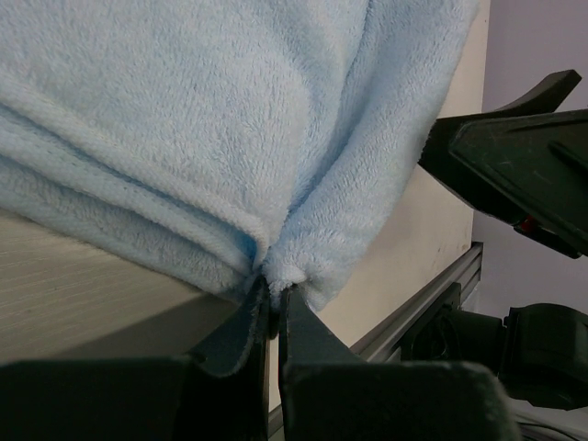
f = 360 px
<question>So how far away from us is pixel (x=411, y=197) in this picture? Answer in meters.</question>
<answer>Approximately 0.313 m.</answer>
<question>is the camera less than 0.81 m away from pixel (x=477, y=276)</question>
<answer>Yes.</answer>
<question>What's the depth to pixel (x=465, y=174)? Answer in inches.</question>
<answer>Estimated at 8.5 in.</answer>
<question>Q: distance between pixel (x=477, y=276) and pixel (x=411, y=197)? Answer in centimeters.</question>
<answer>They're about 38.0 cm apart.</answer>
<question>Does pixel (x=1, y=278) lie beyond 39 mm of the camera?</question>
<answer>Yes.</answer>
